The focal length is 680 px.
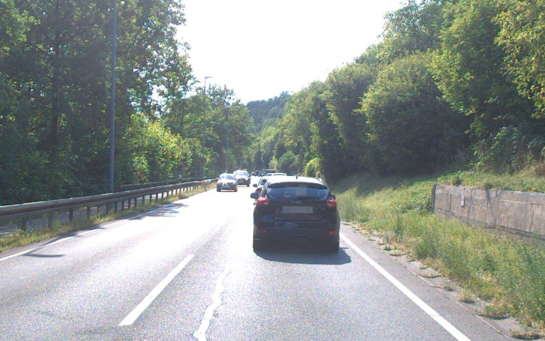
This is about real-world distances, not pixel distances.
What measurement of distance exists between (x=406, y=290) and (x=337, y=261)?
3360mm

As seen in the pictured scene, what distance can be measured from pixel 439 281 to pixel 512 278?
1885 millimetres

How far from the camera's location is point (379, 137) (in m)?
34.8

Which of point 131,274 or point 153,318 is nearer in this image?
point 153,318

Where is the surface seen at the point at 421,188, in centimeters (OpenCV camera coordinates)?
(546, 64, 2495)

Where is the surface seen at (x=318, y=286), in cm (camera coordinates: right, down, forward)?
(63, 151, 929)

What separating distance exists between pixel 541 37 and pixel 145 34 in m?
33.0

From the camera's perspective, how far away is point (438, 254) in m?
12.8

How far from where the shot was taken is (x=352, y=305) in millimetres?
8064

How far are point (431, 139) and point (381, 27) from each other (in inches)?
382

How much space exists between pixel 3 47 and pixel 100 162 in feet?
35.0

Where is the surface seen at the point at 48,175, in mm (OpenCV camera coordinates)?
(-9788, 203, 30150)

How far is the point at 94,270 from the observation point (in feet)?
35.2

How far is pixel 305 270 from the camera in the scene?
35.5ft

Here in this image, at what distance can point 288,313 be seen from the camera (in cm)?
755

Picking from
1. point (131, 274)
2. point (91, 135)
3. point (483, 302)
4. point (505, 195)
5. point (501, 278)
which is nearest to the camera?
point (483, 302)

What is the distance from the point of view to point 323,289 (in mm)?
9197

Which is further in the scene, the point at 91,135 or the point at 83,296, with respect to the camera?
the point at 91,135

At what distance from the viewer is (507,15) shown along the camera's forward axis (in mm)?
17020

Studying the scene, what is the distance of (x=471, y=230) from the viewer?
15394mm

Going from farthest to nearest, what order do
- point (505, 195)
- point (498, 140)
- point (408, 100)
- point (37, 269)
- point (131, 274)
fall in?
point (408, 100) > point (498, 140) > point (505, 195) > point (37, 269) > point (131, 274)

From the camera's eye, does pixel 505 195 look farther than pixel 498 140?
No

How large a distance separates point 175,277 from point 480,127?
58.0 ft
